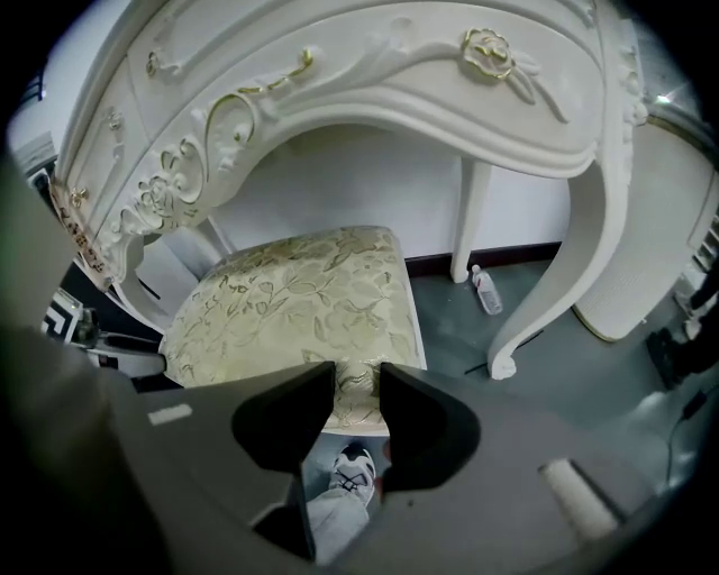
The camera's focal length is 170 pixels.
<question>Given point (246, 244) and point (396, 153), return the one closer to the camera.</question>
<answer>Point (396, 153).</answer>
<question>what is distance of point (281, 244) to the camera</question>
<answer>About 19.8 centimeters.</answer>
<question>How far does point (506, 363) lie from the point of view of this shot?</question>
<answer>About 33.6 centimeters.</answer>
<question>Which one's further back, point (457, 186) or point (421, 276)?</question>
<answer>Point (421, 276).</answer>
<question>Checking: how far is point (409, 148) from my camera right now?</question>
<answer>About 39.0 centimeters.</answer>
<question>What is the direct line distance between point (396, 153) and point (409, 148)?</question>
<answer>About 4.0 centimeters.</answer>
